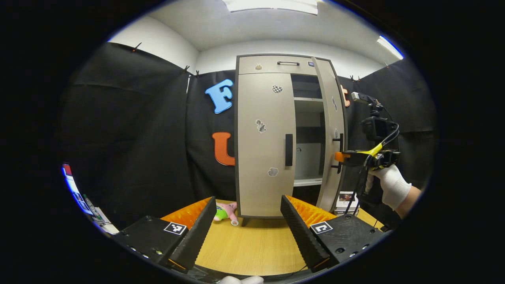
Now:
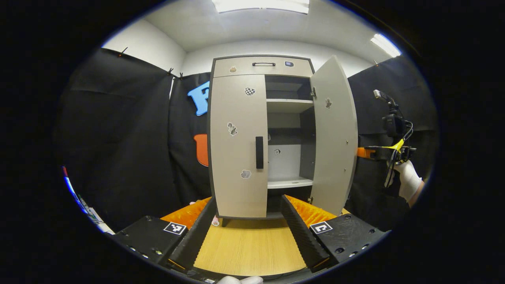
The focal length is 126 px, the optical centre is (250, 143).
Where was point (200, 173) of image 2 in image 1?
[218, 172]
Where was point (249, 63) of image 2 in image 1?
[274, 62]
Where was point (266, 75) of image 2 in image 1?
[291, 74]
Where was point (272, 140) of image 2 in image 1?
[297, 138]
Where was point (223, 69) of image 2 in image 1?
[249, 67]
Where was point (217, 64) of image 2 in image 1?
[241, 61]
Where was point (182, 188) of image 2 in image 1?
[198, 187]
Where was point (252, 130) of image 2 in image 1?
[281, 127]
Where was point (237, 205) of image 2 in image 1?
[261, 204]
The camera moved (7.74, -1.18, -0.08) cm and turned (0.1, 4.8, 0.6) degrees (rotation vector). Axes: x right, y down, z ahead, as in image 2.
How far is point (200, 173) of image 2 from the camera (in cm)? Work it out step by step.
Same point in image 1: (218, 172)
Lens distortion: too large to triangulate
Depth by eye ≈ 104.6 cm
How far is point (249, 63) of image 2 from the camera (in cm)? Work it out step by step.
Same point in image 1: (274, 62)
Lens distortion: too large to triangulate
Depth by eye ≈ 51.1 cm
